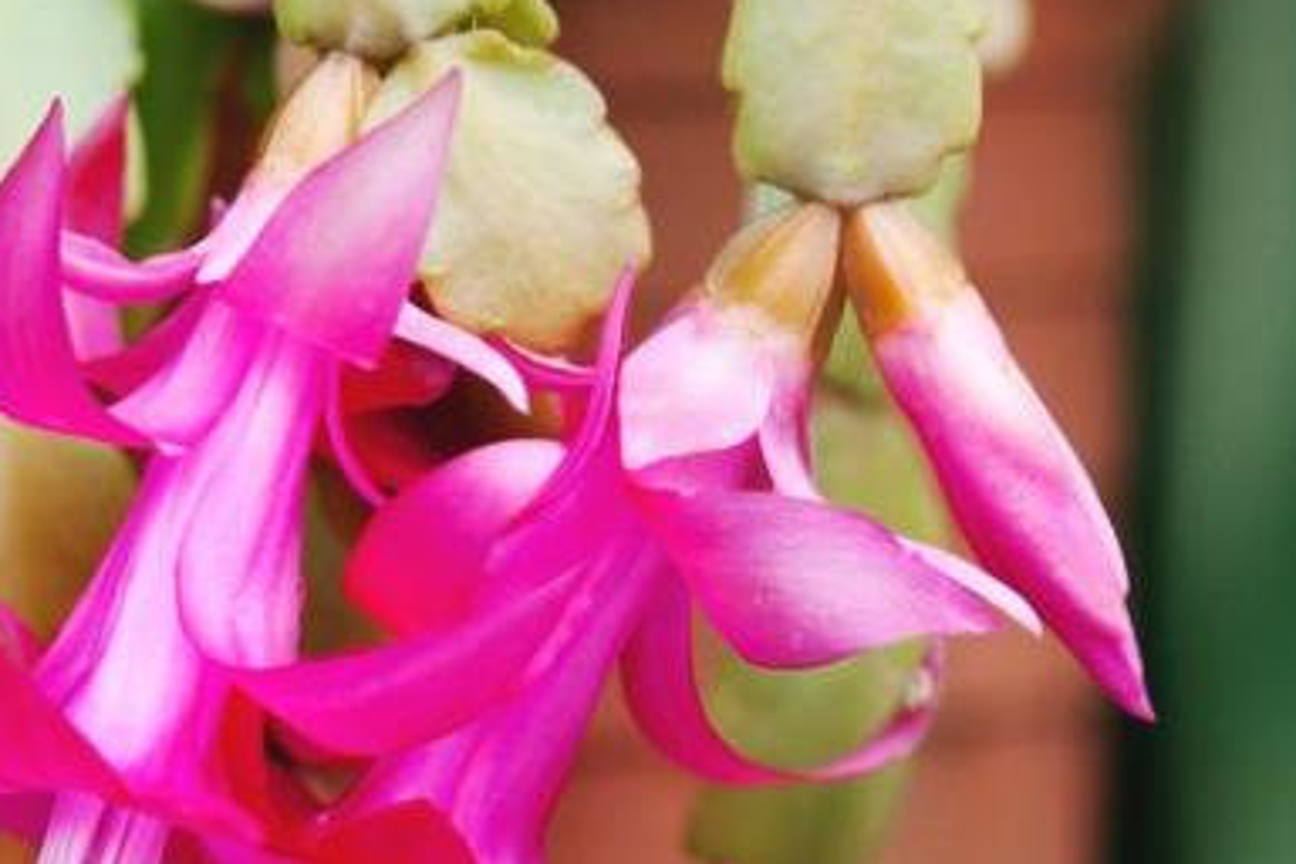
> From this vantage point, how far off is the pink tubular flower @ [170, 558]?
Around 332 millimeters
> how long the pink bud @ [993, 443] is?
Around 31 millimeters
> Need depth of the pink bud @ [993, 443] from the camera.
Around 334 millimeters
